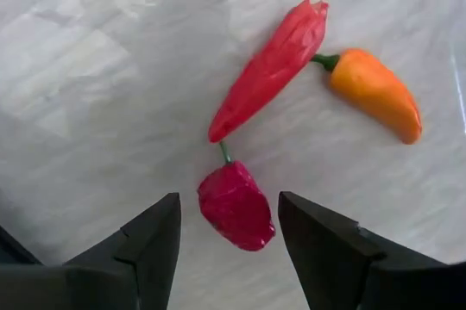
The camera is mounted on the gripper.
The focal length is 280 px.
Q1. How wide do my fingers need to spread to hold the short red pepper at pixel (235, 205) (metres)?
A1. 0.022 metres.

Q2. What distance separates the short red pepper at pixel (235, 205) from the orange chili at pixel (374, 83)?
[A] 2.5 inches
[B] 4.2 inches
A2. A

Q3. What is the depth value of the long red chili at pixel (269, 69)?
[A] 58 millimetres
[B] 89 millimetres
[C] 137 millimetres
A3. B

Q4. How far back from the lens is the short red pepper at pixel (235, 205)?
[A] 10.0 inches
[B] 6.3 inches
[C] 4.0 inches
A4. C

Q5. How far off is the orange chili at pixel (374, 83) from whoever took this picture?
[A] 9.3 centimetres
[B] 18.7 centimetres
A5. A

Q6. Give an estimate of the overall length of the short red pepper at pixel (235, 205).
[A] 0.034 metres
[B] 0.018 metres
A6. A

